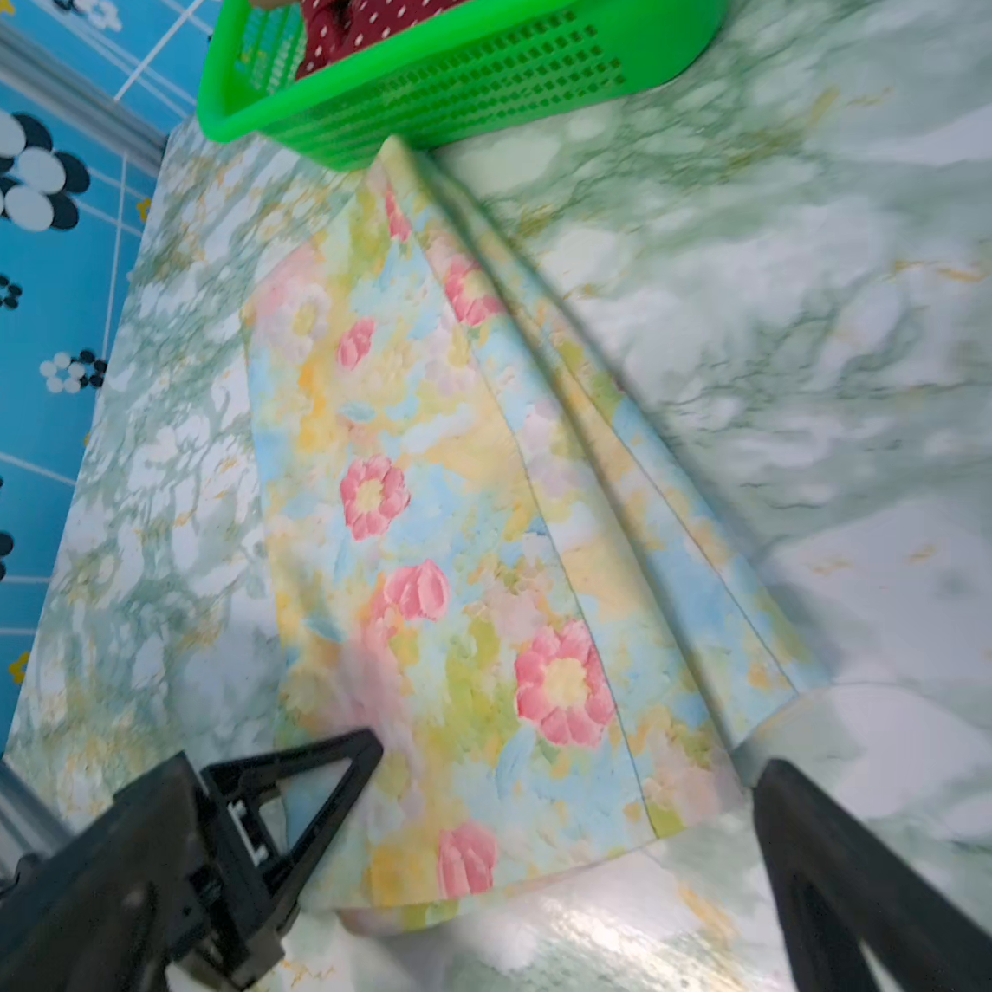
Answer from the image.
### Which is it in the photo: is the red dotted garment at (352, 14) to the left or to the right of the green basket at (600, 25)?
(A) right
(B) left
B

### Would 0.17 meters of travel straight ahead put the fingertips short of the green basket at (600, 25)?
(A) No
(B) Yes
B

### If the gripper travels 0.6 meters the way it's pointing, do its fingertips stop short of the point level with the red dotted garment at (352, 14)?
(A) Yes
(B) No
B

